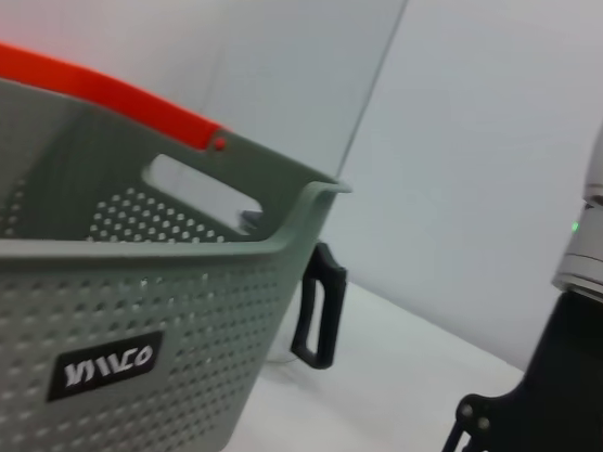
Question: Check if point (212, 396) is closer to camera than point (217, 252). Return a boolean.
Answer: False

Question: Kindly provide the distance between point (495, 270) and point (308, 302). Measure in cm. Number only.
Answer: 41.8

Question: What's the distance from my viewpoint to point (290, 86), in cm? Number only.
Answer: 78.2

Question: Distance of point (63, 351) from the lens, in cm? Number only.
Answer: 25.2

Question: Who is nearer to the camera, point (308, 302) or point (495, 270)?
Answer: point (308, 302)

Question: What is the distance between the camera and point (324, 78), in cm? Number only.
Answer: 84.1

